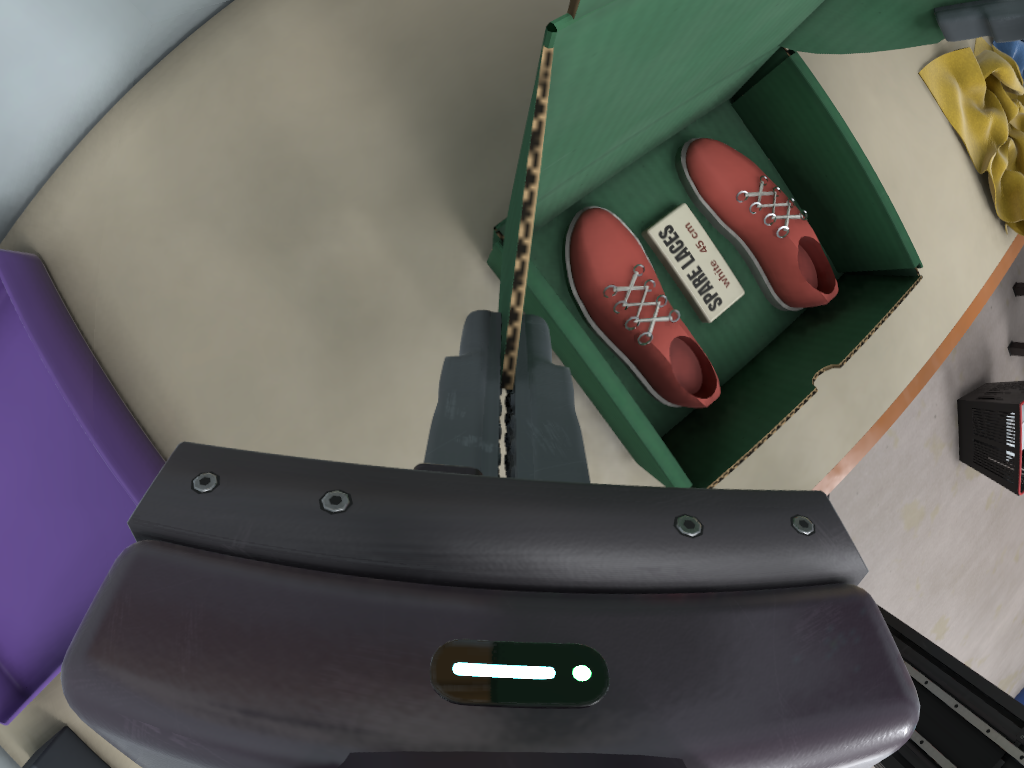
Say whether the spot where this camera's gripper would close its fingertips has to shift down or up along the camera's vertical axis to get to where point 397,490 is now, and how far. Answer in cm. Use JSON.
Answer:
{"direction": "down", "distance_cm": 2.8}

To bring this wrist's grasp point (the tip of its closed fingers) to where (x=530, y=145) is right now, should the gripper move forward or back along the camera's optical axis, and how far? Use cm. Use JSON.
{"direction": "back", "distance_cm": 6.0}

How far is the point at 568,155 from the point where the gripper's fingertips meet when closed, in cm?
8.9

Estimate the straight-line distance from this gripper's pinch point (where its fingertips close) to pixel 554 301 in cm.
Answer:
9.6

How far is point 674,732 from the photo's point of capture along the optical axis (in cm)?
4.6

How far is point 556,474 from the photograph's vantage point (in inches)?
3.87

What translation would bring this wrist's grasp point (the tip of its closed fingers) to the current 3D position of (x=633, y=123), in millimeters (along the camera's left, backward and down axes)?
(-58, -56, -105)

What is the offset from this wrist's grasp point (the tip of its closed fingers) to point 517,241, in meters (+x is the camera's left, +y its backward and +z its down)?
(-0.004, 0.051, -0.018)

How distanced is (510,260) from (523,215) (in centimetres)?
3.0

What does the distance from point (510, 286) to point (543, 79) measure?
0.048 metres

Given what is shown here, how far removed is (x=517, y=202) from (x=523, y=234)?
0.085ft

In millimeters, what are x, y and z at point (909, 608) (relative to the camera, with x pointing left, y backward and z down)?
(-1335, -1330, 754)

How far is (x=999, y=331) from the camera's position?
49.56 inches

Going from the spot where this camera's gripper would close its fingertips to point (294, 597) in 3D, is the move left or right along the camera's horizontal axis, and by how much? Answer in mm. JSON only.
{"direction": "left", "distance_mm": 23}

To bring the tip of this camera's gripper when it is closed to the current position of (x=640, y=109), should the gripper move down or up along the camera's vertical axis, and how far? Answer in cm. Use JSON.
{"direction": "up", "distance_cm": 10.3}

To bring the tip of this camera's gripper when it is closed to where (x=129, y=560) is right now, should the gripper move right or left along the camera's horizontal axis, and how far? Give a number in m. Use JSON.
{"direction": "left", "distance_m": 0.047}

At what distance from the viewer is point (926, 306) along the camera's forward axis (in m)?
0.372

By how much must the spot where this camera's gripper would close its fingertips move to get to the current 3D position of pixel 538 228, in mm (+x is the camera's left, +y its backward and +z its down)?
(-19, -162, -85)

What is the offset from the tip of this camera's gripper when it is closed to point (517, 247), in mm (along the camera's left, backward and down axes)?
(-4, 51, -16)

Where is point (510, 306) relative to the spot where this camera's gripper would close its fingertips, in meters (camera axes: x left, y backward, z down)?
(-0.002, 0.046, -0.004)
